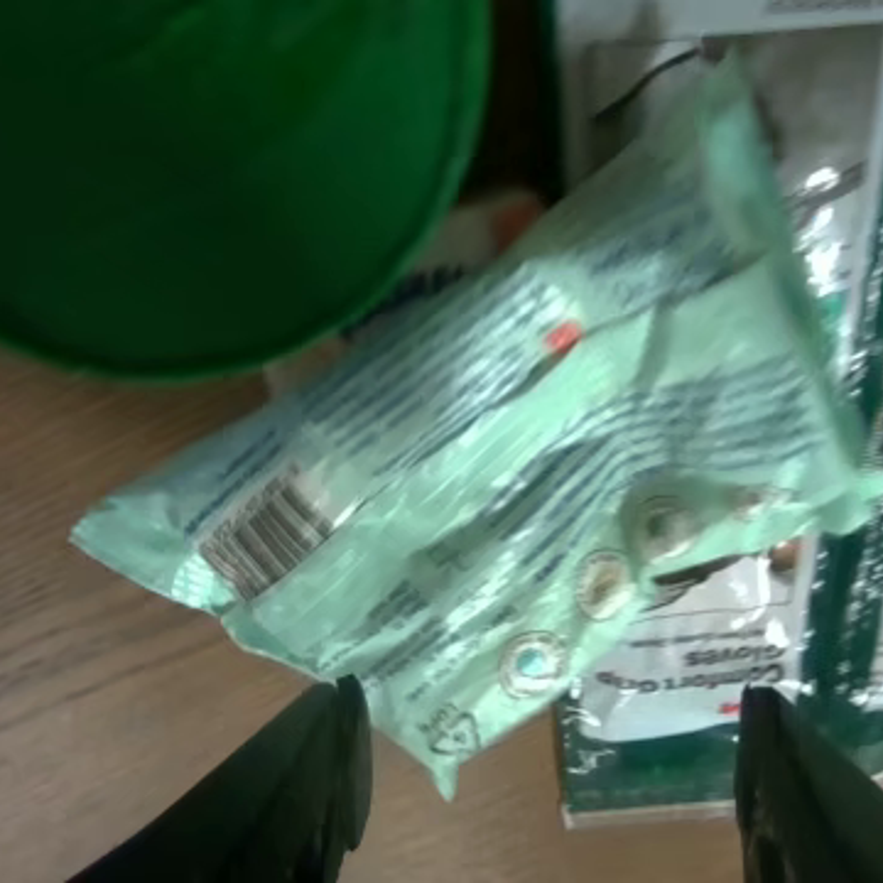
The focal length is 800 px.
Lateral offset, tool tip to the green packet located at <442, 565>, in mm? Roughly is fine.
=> 15 millimetres left
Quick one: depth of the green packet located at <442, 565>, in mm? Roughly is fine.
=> approx. 134 millimetres
